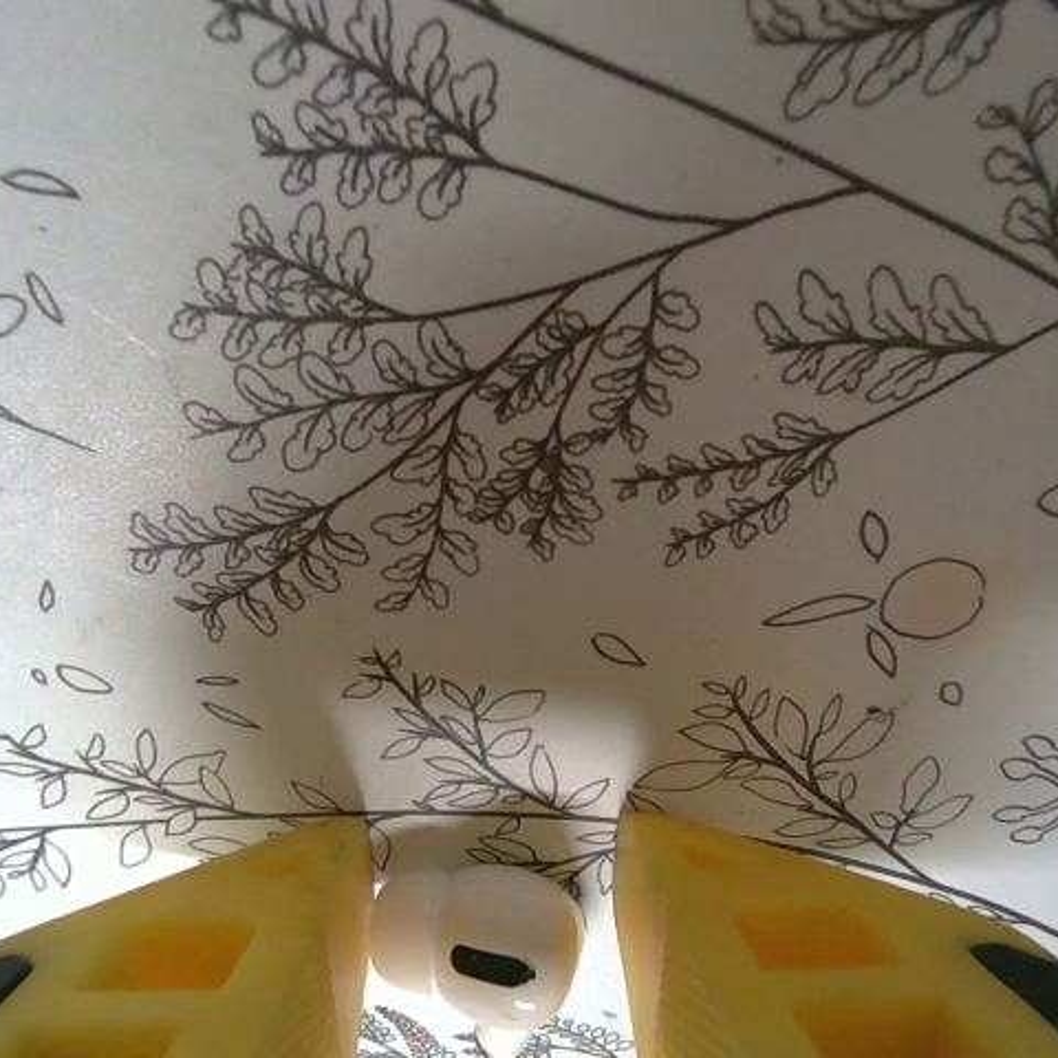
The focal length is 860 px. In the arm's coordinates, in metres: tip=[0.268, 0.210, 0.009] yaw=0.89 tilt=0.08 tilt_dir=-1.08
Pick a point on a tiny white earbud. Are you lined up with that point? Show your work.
Tiny white earbud: pixel (483, 937)
Spot straight below the gripper: (493, 856)
Gap right in the picture ≈ -0.001 m
Gap up in the picture ≈ -0.003 m
Picture right, in the arm's axes = (cos(yaw), sin(yaw)) = (cos(0.89), sin(0.89)) = (0.629, 0.777)
Picture up, in the arm's axes = (-sin(yaw), cos(yaw)) = (-0.777, 0.629)
Move = gap right × picture right + gap up × picture up = -0.001 × (0.629, 0.777) + (-0.003) × (-0.777, 0.629) = (0.002, -0.003) m
New position = tip + move = (0.268, 0.210) + (0.002, -0.003) = (0.270, 0.207) m
Distance to move = √(0.002² + (-0.003)²) = 0.004 m
Lined up (within 0.02 m)? 0.004 < 0.02, so yes
